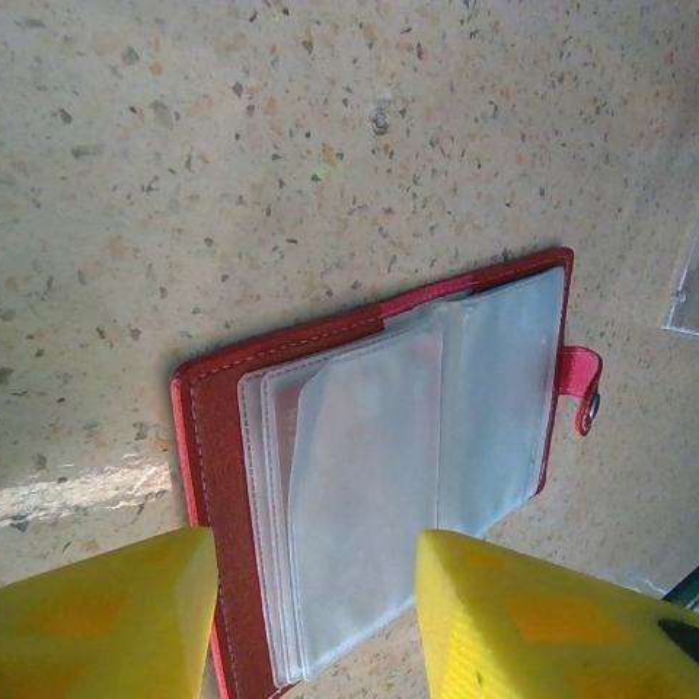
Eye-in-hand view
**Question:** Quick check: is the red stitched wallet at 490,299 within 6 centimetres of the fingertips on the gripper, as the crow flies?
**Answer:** no

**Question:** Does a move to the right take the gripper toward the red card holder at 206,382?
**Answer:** no

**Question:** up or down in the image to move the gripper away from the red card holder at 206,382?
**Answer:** down

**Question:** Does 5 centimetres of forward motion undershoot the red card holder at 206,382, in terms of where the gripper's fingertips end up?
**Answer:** no

